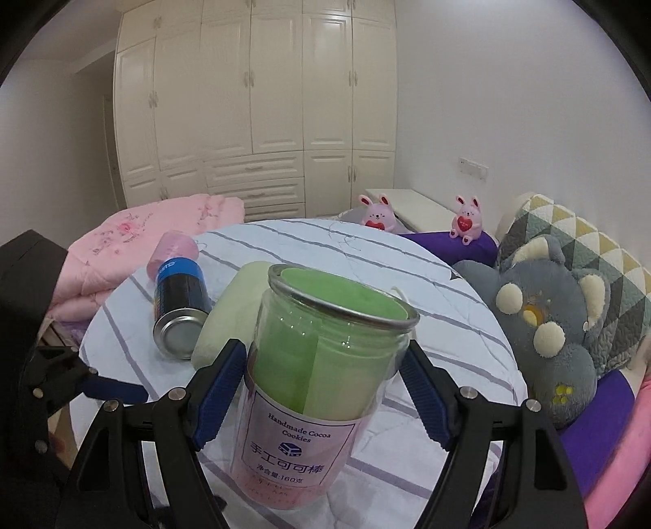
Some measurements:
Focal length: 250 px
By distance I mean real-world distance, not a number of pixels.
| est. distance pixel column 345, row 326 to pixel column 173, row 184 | 217.9 cm. |
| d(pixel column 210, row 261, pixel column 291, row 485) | 34.9 cm. |
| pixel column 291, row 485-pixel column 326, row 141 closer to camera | Pixel column 291, row 485. |
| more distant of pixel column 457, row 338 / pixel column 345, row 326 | Pixel column 457, row 338. |
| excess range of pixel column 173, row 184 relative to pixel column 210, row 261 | 132.5 cm. |
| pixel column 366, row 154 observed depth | 190.5 cm. |
